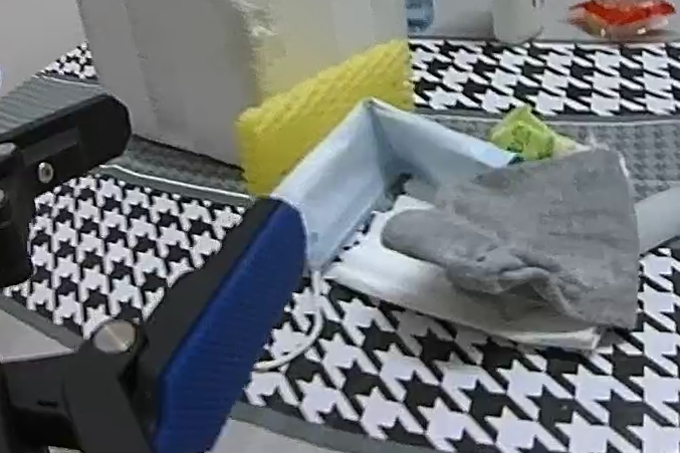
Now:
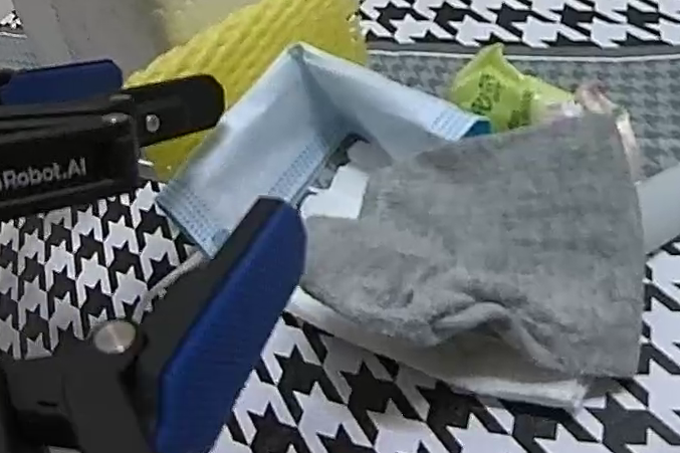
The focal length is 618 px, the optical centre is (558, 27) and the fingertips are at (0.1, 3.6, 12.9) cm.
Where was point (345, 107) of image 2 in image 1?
[403, 150]
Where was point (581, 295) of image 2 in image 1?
[595, 270]
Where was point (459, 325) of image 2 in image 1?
[515, 279]
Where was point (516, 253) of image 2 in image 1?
[549, 240]
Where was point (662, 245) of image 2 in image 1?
[650, 249]
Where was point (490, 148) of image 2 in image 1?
[528, 170]
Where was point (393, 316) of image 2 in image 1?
[475, 266]
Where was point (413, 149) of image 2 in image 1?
[466, 174]
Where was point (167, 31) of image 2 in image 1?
[258, 82]
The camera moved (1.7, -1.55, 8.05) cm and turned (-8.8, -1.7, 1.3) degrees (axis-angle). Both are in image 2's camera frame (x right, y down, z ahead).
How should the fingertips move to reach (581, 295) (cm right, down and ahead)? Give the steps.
Match in image 1: (595, 270)
Lens distortion: significant, but it mostly cancels in the depth
With the camera's turn undone = (595, 270) rotated by (8.8, 1.7, -1.3) degrees = (616, 165)
Disparity in y = 165 - 295 = -130 px
Pixels from centre = 165 - 27 = 138 px
Depth = (focal length × move down - pixels from centre × move ahead) / disparity = (618 × (-1.55) - 138 × 8.05) / (-130) = (-957.9 - 1110.9) / (-130) = -2068.8 / (-130) = 15.9 cm
Right of the camera ≈ 0.6 cm
Down from the camera ≈ 7.4 cm
Offset = (right, down, depth) - fingertips = (0.6, 7.4, 15.9) - (0.1, 3.6, 12.9) = (0.5, 3.8, 3.0) cm
Between the fingers? no
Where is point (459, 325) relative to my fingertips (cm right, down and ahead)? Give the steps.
Match in image 1: (515, 279)
Lens distortion: significant, but it mostly cancels in the depth
With the camera's turn undone = (515, 279) rotated by (8.8, 1.7, -1.3) degrees = (539, 174)
Disparity in y = 174 - 325 = -151 px
Pixels from centre = 174 - 27 = 147 px
Depth = (focal length × move down - pixels from centre × move ahead) / disparity = (618 × (-1.55) - 147 × 8.05) / (-151) = (-957.9 - 1183.35) / (-151) = -2141.25 / (-151) = 14.2 cm
Right of the camera ≈ -2.5 cm
Down from the camera ≈ 7.6 cm
Offset = (right, down, depth) - fingertips = (-2.5, 7.6, 14.2) - (0.1, 3.6, 12.9) = (-2.6, 4.0, 1.3) cm
Between the fingers? no
